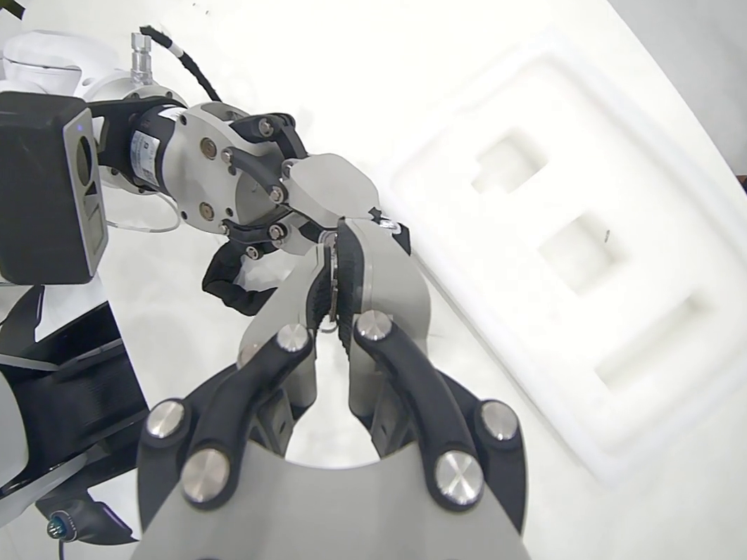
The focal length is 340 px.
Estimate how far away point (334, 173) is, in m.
0.176
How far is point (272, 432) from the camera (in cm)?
7.8
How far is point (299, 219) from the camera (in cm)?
18.7
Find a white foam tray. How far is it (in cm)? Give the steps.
Location: (617, 284)
Opposite edges: (480, 337), (692, 163)
Span in the image = √((692 - 480)² + (337 - 163)²) = 274 px
Real span ≈ 20.6 cm
Depth = focal length × real span / span in the image = 340 × 20.6 / 274 = 25.6 cm
